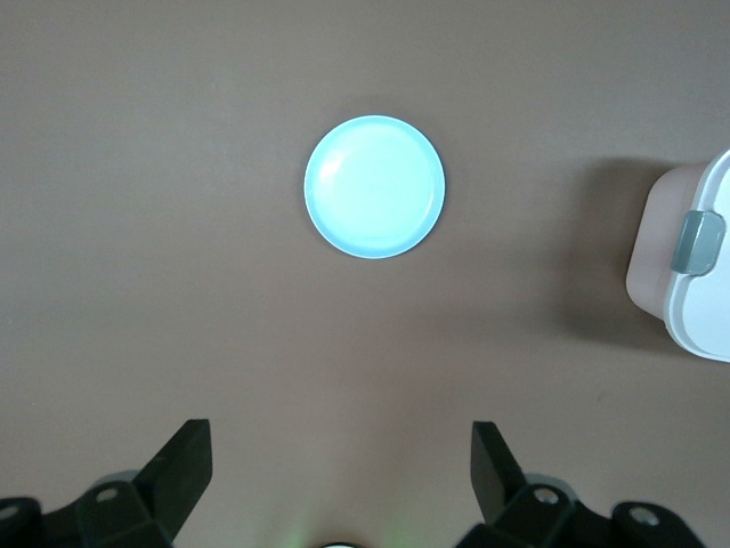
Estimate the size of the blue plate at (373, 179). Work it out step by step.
Physical size ≈ 18.6 cm
Opposite edges: (374, 115), (374, 258)
Size in the image = 258 - 115 = 143 px
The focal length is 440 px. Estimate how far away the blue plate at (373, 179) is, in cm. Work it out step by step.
Distance = focal length · physical size / size in the image = 440 · 18.6 / 143 = 57.2 cm
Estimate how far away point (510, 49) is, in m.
0.56
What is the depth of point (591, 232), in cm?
60.1
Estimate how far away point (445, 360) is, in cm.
64.1
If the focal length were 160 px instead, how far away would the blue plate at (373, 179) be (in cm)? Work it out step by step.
Distance = focal length · physical size / size in the image = 160 · 18.6 / 143 = 20.8 cm
